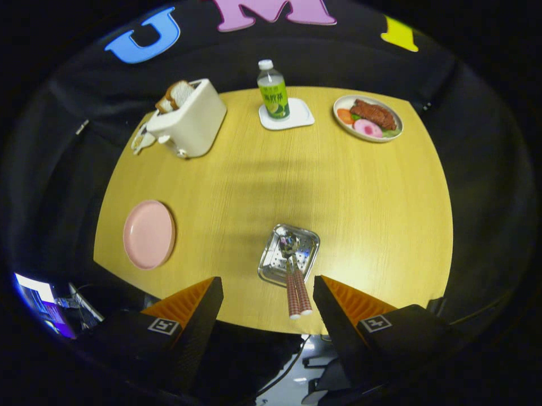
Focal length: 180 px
Comparing the shiny perforated metal cutlery holder at <272, 264> with the pink plate at <148, 234>, the nearer to the camera is the shiny perforated metal cutlery holder.
Comparing the white toaster at <191, 120> with the surface at <128, 152>, the nearer to the camera is the white toaster at <191, 120>.
Comparing the round yellow table at <372, 208> with the surface at <164, 316>, the nearer to the camera is the surface at <164, 316>.
Comparing the surface at <226, 95> with the green-labelled bottle at <273, 90>, the nearer to the camera is the green-labelled bottle at <273, 90>.
Comparing the surface at <257, 313> with the surface at <247, 75>, the nearer to the camera is the surface at <257, 313>.
The camera is separated from the surface at <158, 225> by 430 millimeters.
Seen from the camera, the surface at <217, 208> lies at a depth of 412 millimeters.
The 3D distance between the green-labelled bottle at <273, 90> and the white toaster at <191, 120> comes to 201 millimeters.
